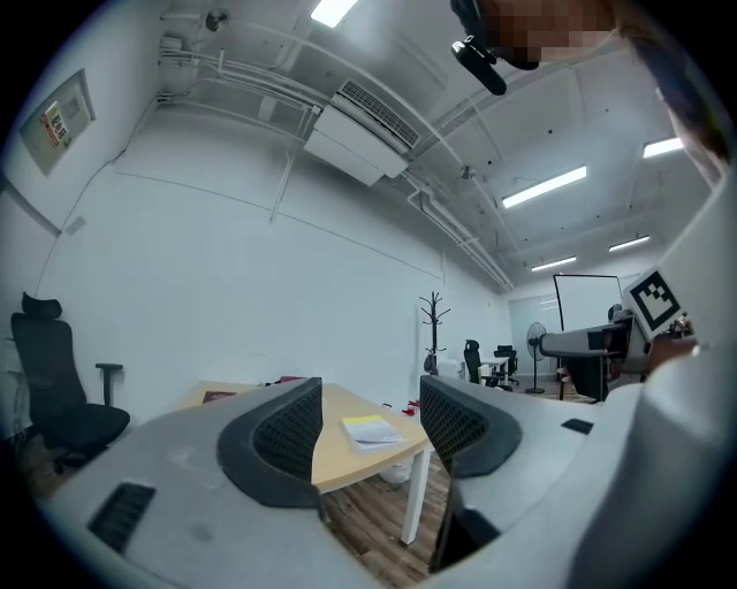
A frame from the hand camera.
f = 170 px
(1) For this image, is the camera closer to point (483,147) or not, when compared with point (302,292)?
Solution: no
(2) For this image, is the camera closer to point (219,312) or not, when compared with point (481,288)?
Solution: yes
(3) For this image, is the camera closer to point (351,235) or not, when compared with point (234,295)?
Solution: no
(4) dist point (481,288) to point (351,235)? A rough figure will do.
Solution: 3.7 m
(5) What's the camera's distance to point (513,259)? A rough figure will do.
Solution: 4.4 m
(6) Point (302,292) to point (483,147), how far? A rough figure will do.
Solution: 2.9 m
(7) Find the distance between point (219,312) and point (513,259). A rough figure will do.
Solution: 6.4 m
